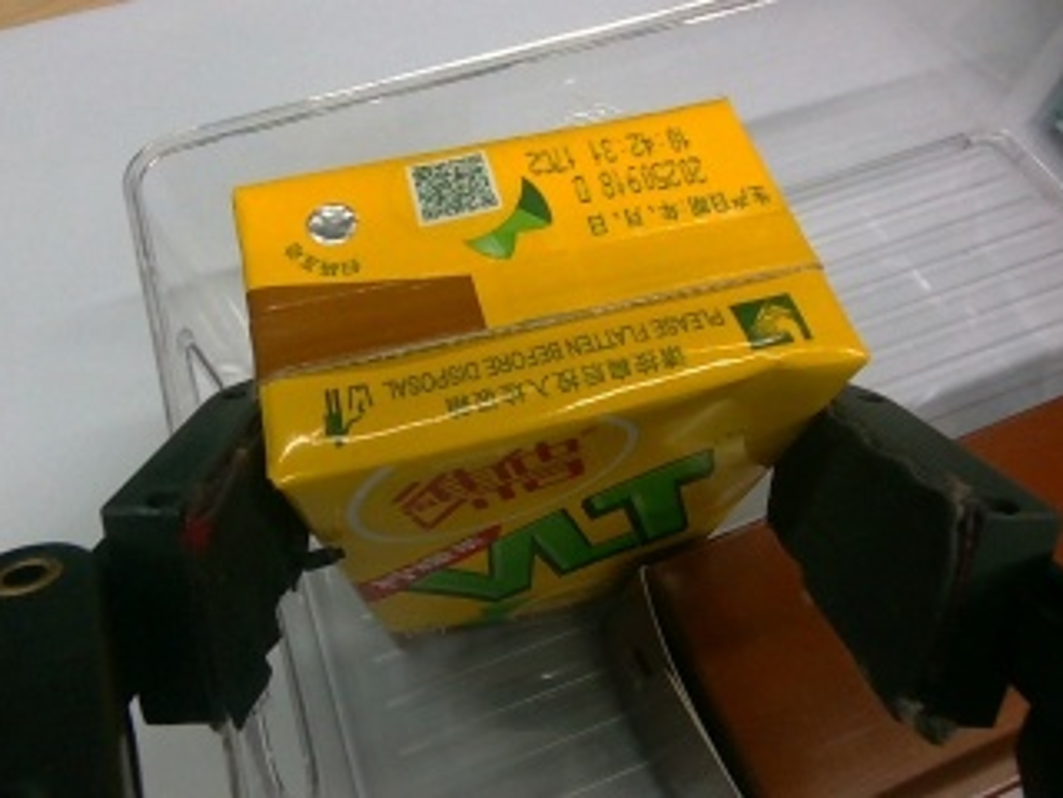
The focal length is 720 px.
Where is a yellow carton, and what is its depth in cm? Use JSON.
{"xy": [549, 330], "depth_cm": 6.8}
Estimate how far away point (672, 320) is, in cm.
6.9
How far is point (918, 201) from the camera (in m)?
0.229
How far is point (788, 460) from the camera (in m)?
0.089
